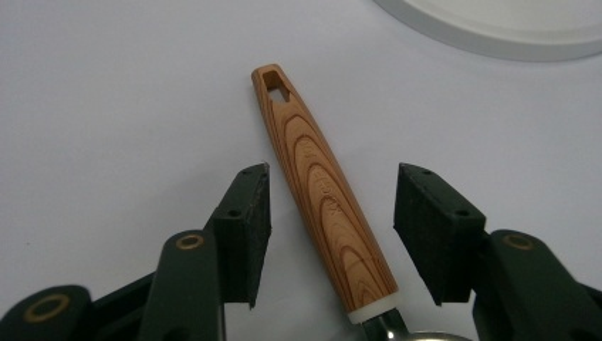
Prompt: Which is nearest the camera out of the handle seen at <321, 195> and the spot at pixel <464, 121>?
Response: the handle seen at <321, 195>

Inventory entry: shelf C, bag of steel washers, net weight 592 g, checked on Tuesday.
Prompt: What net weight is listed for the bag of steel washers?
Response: The listed net weight is 592 g.

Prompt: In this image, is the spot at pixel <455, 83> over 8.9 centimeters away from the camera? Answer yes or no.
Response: yes

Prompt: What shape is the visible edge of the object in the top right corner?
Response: Curved, like part of a circle

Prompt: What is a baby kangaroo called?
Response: A joey

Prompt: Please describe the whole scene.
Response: A utensil with a brown wood-grain handle lies on a plain white surface, with a bit of shiny metal showing at the bottom edge. Two black gripper fingers reach in from the left and right, one on each side of the handle. Part of a white object is visible in the top right corner.

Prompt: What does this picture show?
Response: It shows a wood-grain utensil handle on a white surface between two black gripper fingers.

